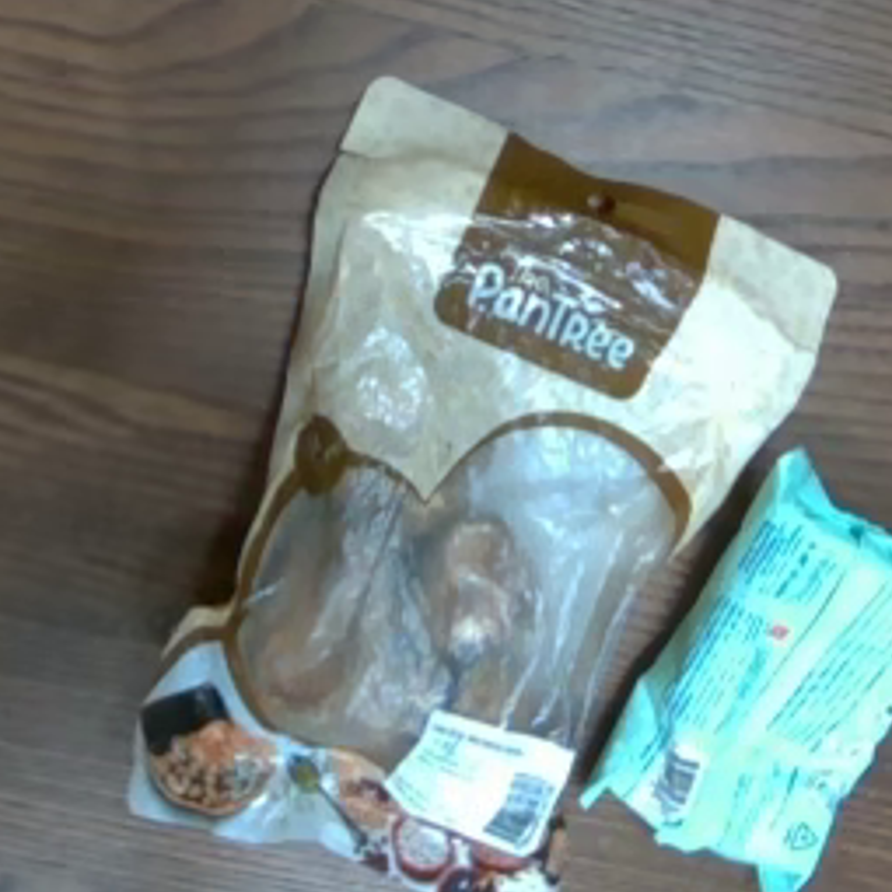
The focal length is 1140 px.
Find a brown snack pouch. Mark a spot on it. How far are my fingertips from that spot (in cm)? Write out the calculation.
Where the fingertips would meet: at (395, 773), depth ≈ 9.5 cm
Brown snack pouch: at (561, 330), depth ≈ 33.6 cm
Forward = object depth − fingertip depth = 33.6 − 9.5 = 24.1 cm
Right of the fingertips ≈ 4.7 cm
Down from the fingertips ≈ -4.6 cm
Straight-line distance = √(forward² + right² + down²) = √(24.1² + 4.7² + (-4.6)²) = 25.0 cm
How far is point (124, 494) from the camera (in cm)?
34.9
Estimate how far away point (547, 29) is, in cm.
34.3
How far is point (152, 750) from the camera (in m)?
0.318
